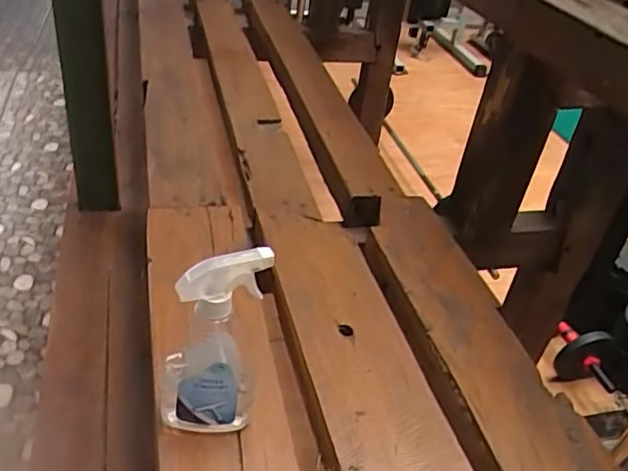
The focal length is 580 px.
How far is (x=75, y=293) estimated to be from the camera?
117.7 cm

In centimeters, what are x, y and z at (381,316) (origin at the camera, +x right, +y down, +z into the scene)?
(9.3, 11.1, 79.4)

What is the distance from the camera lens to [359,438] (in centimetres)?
63.1

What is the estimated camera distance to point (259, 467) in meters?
0.601

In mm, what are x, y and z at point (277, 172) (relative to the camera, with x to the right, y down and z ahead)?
(-63, -109, 993)

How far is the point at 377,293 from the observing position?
82.4cm

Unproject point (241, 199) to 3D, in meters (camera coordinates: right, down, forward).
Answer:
(-0.118, -0.059, 0.945)

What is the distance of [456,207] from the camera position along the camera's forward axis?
116.6cm

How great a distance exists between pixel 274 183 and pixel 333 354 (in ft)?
1.244

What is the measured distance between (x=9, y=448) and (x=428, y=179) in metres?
1.976

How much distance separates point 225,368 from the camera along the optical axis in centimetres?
55.7

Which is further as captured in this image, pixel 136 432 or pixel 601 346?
pixel 601 346

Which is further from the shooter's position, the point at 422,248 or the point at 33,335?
the point at 33,335

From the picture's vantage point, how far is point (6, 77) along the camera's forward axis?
2.445 metres

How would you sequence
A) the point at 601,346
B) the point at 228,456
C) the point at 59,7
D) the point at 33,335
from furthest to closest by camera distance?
the point at 601,346, the point at 33,335, the point at 59,7, the point at 228,456

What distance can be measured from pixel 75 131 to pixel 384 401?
924 mm

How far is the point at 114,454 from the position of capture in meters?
0.965

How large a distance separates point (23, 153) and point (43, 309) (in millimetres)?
634

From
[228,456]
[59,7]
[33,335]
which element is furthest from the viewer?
[33,335]

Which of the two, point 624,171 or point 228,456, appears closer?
point 228,456

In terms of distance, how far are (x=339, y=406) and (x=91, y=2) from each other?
0.788 meters

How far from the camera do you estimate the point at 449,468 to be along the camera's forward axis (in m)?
0.617

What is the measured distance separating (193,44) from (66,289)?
28.60 inches
